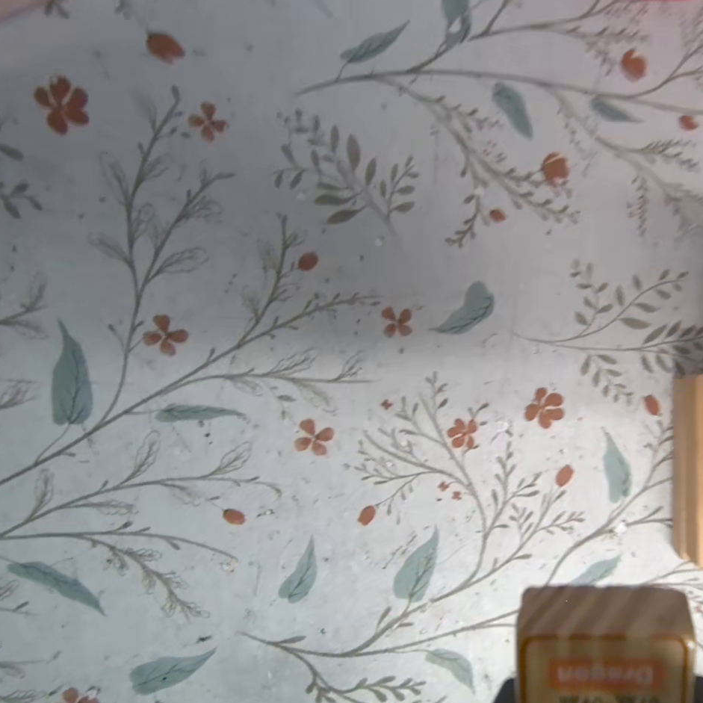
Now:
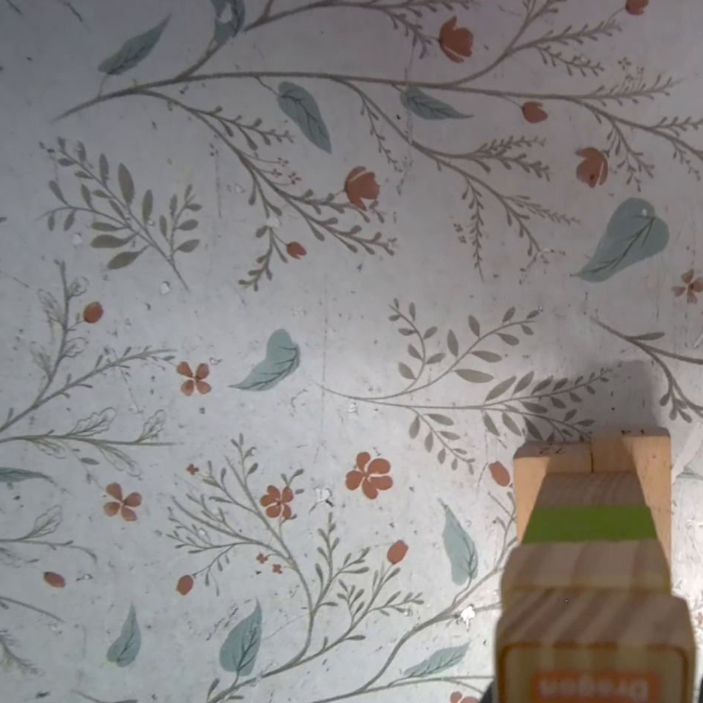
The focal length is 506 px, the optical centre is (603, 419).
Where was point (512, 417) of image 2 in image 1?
[663, 357]
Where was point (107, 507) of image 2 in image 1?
[298, 442]
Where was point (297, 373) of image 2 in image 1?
[490, 318]
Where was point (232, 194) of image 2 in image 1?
[447, 167]
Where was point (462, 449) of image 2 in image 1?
[622, 384]
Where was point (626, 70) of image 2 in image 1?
out of view
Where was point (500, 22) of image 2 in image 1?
[666, 56]
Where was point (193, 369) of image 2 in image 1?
[396, 314]
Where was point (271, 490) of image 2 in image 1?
[458, 422]
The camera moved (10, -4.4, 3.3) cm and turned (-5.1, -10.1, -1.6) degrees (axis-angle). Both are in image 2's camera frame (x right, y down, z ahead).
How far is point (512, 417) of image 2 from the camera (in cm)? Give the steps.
Same point in image 1: (663, 357)
Lens distortion: small
With the camera's turn undone = (663, 357) rotated by (5.1, 10.1, 1.6) degrees = (761, 310)
Shift in x = 761 - 512 = 249 px
Pixels from centre = 761 - 603 = 158 px
Depth = (focal length · move right - pixels from centre · move ahead) / shift = (506 · 10 - 158 · 3.3) / 249 = (5060 - 521.4) / 249 = 4538.6 / 249 = 18.2 cm
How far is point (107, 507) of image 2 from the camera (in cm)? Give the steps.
Same point in image 1: (298, 442)
Lens distortion: small
With the camera's turn undone = (298, 442) rotated by (5.1, 10.1, 1.6) degrees = (409, 390)
Shift in x = 409 - 107 = 302 px
Pixels from centre = 409 - 603 = -194 px
Depth = (focal length · move right - pixels from centre · move ahead) / shift = (506 · 10 - (-194) · 3.3) / 302 = (5060 - (-640.2)) / 302 = 5700.2 / 302 = 18.9 cm
